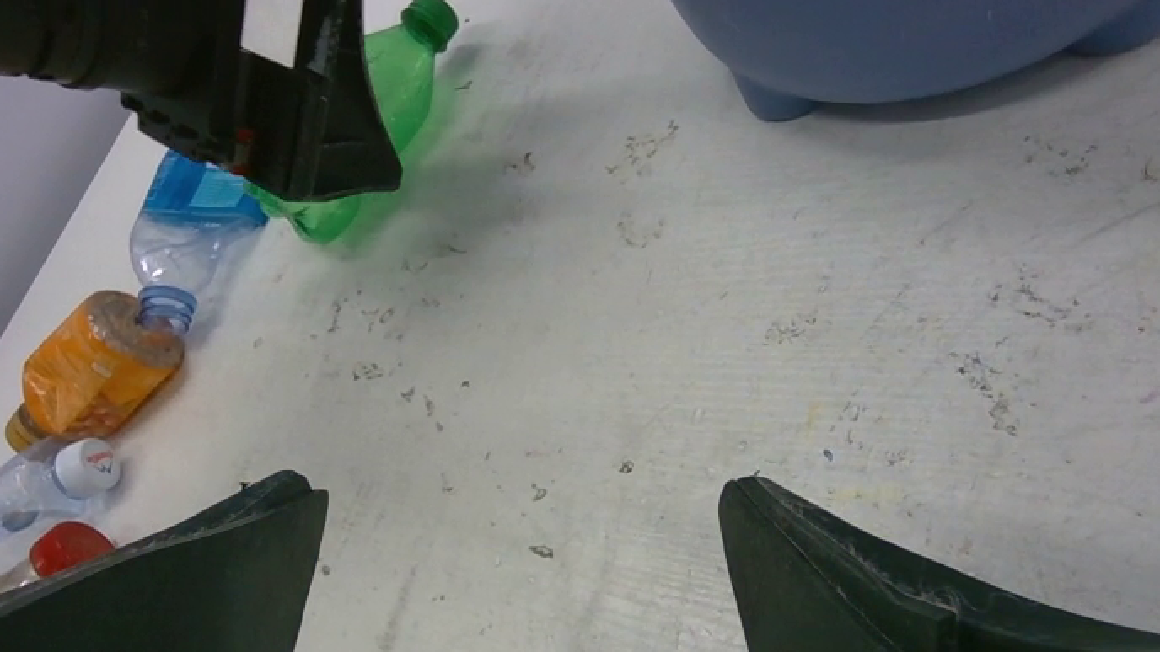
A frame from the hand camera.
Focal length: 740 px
the orange bottle at (105, 361) span across: 6.5 cm
range to the orange bottle at (105, 361): 42.2 cm
distance between the orange bottle at (105, 361) and the green bottle at (403, 49): 24.8 cm
